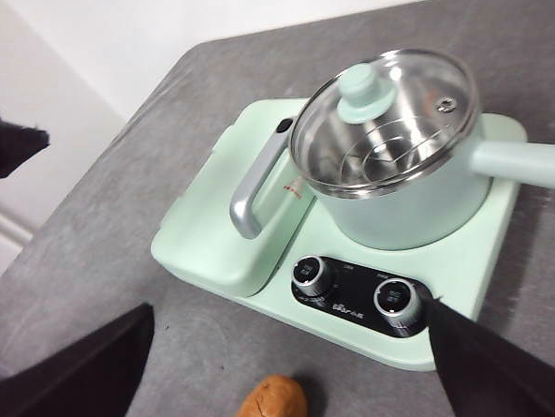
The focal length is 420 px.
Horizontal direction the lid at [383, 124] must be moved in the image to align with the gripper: left.
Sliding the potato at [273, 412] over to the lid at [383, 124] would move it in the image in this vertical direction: up.
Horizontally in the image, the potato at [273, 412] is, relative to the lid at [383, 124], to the left.
